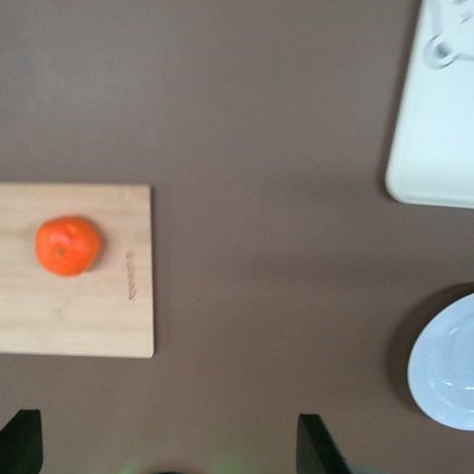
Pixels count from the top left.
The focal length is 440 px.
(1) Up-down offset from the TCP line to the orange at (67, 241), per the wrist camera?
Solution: 7.0 cm up
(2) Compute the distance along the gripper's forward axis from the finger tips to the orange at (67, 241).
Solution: Approx. 34.8 cm
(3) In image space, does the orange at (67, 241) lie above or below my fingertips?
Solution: Above
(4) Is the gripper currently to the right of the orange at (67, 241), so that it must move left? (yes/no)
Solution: Yes
